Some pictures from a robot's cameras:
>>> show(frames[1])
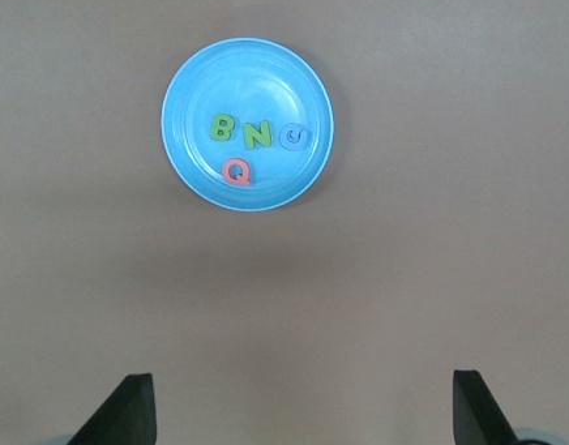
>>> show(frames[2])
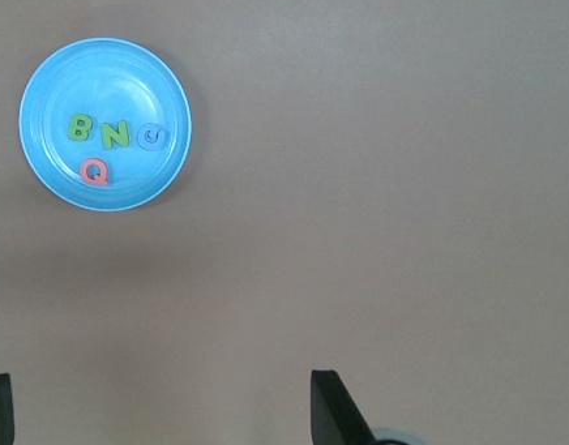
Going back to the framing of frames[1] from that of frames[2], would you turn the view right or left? left
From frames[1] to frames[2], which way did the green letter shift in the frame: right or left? left
